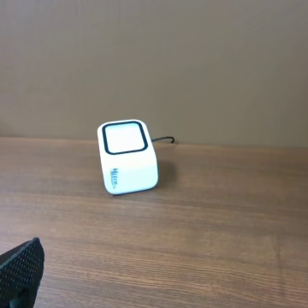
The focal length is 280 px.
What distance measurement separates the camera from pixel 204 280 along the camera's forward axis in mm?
302

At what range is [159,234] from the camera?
14.70 inches

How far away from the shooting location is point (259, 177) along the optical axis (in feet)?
1.594

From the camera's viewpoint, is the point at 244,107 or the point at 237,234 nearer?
the point at 237,234

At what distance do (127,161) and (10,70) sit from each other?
410 mm

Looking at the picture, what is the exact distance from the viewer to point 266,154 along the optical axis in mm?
563

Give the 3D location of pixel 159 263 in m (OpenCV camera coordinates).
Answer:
(0.007, 0.130, 0.331)

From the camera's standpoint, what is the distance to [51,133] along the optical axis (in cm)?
71.4

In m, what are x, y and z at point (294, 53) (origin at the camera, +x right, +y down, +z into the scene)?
(0.267, -0.191, 0.503)

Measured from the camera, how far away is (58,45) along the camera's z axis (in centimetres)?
60.8

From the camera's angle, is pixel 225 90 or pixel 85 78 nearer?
pixel 225 90

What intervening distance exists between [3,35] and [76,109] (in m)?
0.216

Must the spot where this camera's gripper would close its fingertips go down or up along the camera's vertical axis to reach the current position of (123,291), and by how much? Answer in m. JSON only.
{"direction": "down", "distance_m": 0.113}

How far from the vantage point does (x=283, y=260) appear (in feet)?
1.041

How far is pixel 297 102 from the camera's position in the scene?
0.542 meters

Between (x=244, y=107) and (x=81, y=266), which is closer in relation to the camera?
(x=81, y=266)

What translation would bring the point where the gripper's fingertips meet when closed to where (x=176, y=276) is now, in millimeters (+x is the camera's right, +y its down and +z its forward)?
(18, 104, 216)

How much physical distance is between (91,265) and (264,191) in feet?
0.940

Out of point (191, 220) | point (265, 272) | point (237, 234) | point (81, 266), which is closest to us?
point (265, 272)

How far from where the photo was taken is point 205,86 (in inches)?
22.52

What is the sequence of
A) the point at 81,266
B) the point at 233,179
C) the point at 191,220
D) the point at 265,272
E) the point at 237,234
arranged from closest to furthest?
the point at 265,272 < the point at 81,266 < the point at 237,234 < the point at 191,220 < the point at 233,179

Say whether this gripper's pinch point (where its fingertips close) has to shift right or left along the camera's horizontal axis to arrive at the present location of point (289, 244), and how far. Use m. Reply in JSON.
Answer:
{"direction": "right", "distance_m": 0.166}

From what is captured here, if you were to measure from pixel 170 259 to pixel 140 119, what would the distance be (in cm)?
37.4

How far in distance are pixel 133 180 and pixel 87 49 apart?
314 mm

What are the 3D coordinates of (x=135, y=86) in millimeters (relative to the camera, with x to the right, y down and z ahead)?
(-38, -148, 608)

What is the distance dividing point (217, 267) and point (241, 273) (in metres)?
0.028

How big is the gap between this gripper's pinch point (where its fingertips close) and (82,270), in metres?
0.272
